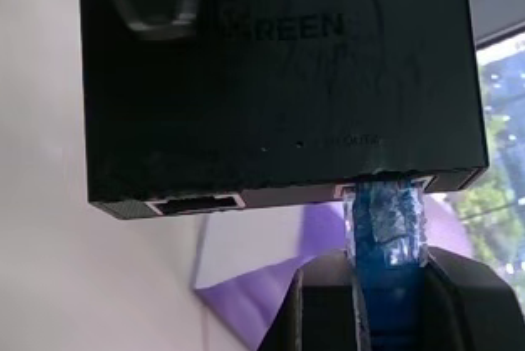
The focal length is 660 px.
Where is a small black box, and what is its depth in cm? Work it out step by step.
Location: (327, 69)
Edges: (84, 62), (470, 28)
Span in the image = √((470 - 84)² + (62 - 28)²) = 387 px
Physical span ≈ 5.5 cm
Depth = focal length · physical span / span in the image = 660 · 5.5 / 387 = 9.4 cm
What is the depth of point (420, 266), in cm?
9.2
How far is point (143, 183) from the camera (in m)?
0.091
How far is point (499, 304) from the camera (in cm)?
7.9
